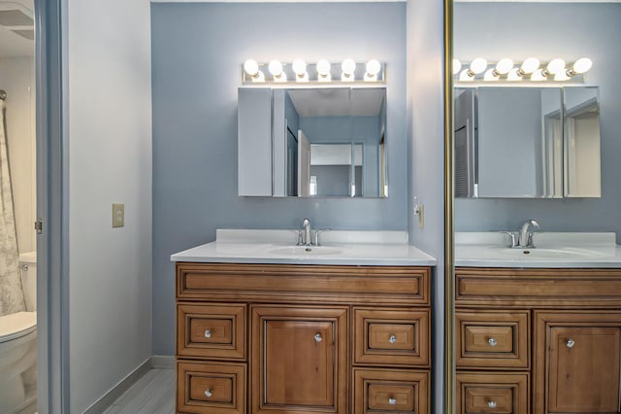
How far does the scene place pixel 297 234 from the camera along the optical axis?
219 cm

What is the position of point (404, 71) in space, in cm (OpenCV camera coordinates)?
(55, -80, 217)

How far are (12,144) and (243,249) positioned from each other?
42.1 inches

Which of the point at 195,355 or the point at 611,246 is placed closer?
the point at 611,246

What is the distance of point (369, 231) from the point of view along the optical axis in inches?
86.7

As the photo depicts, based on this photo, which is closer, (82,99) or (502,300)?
(502,300)

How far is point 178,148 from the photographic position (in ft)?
7.48

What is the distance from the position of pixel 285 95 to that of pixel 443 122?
3.38 ft

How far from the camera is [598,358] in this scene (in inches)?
24.5

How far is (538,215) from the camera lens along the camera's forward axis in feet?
2.45

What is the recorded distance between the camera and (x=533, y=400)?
83 cm

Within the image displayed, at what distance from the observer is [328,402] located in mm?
1604

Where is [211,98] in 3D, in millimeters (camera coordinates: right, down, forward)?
(-608, -661, 2258)

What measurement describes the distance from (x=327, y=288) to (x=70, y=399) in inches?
48.2

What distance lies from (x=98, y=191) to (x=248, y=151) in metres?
0.81

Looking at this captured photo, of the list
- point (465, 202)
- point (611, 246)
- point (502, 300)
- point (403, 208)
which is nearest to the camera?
point (611, 246)

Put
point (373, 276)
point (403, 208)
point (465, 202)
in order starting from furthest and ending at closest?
point (403, 208)
point (373, 276)
point (465, 202)

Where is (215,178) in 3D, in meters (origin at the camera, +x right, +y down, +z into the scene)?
(-0.58, -0.18, 2.27)

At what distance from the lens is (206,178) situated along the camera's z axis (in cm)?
227

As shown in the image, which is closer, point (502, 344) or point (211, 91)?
point (502, 344)

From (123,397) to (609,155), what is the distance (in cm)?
229

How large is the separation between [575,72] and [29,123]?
74.9 inches

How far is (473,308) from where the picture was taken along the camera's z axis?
110 cm
